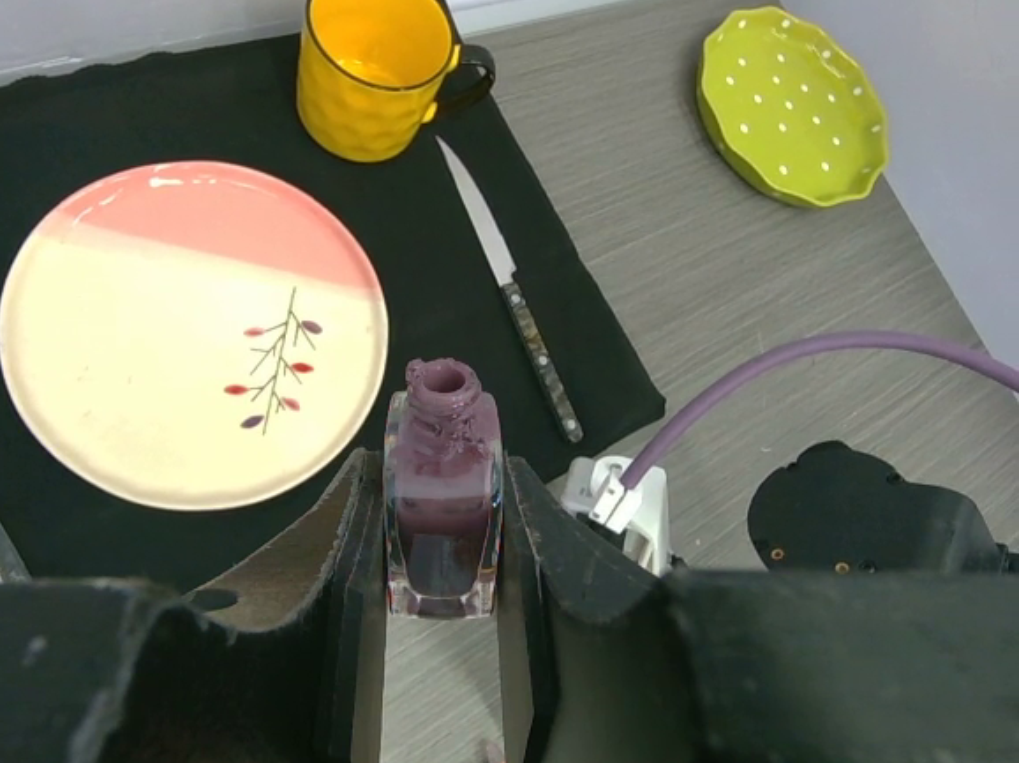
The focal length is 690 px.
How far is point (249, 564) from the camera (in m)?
0.09
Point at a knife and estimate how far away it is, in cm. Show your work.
Pixel: (492, 240)
Edges: (454, 152), (577, 441)
Apparent size = √((577 − 454)² + (441 − 152)²) = 314 px
Physical size ≈ 21.9 cm
Distance = focal length × physical size ÷ apparent size = 690 × 21.9 ÷ 314 = 48.1 cm
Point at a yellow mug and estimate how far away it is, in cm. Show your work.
Pixel: (381, 46)
Edges: (305, 126), (440, 2)
Apparent size = √((440 − 305)² + (126 − 2)²) = 183 px
Physical size ≈ 11.2 cm
Distance = focal length × physical size ÷ apparent size = 690 × 11.2 ÷ 183 = 42.2 cm
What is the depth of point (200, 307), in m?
0.40
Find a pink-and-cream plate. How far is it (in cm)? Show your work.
Pixel: (194, 319)
Edges: (193, 162), (193, 508)
Apparent size = 508 − 162 = 346 px
Physical size ≈ 20.7 cm
Distance = focal length × physical size ÷ apparent size = 690 × 20.7 ÷ 346 = 41.3 cm
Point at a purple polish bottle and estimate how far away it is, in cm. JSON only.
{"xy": [441, 434], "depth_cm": 11.8}
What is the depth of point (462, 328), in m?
0.45
